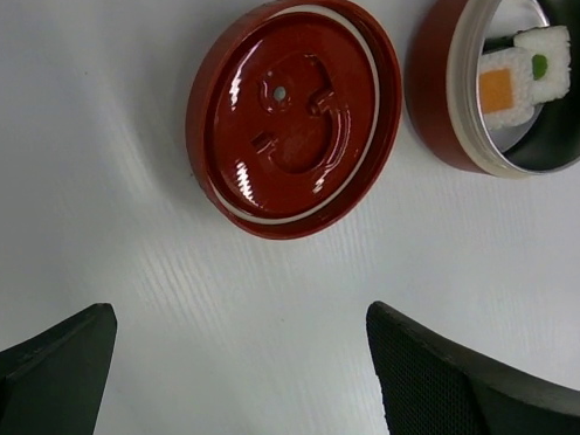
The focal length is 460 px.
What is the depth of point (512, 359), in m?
0.359
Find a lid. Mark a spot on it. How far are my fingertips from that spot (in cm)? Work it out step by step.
Where the fingertips would meet: pixel (236, 314), depth ≈ 14.9 cm
Lid: pixel (296, 97), depth ≈ 22.5 cm
Forward = object depth − fingertip depth = 22.5 − 14.9 = 7.6 cm
Right of the fingertips ≈ 3.0 cm
Down from the fingertips ≈ -9.7 cm
Total distance = √(forward² + right² + down²) = √(7.6² + 3.0² + (-9.7)²) = 12.7 cm
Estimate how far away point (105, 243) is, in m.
0.235
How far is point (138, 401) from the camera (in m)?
0.265
